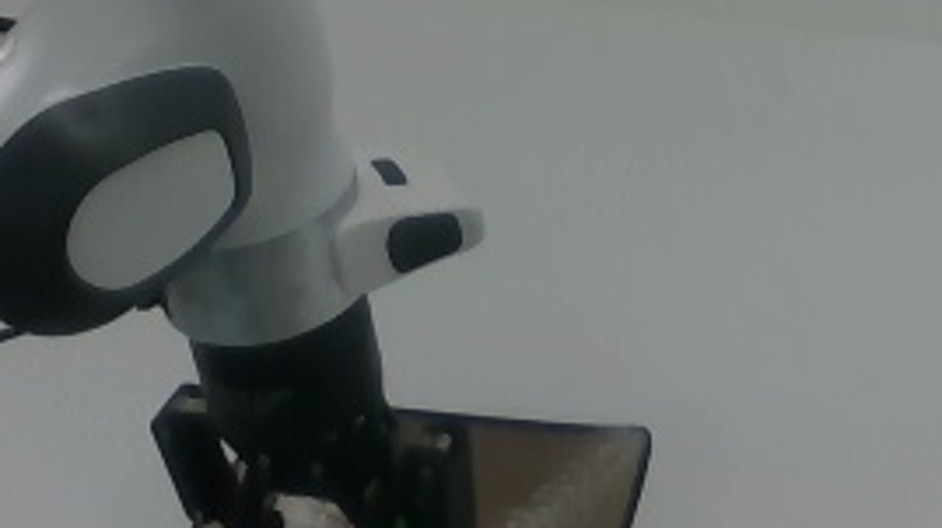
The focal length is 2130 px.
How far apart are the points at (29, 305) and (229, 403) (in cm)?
15.1
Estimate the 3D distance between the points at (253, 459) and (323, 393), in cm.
6.5
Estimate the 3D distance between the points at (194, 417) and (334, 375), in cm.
9.8
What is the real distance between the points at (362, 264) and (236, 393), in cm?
7.6
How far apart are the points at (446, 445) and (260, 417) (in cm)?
7.8
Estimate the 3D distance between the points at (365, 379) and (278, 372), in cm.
4.3
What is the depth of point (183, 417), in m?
0.915
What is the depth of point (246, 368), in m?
0.835
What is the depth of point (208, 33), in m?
0.749
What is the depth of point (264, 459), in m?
0.888
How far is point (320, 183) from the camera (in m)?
0.807
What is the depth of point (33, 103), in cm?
70.9
